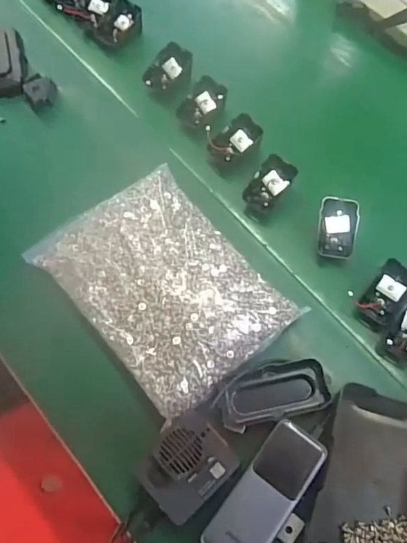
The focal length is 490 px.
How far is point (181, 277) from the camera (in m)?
0.51
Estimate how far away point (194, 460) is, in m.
0.44
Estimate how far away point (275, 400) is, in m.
0.50
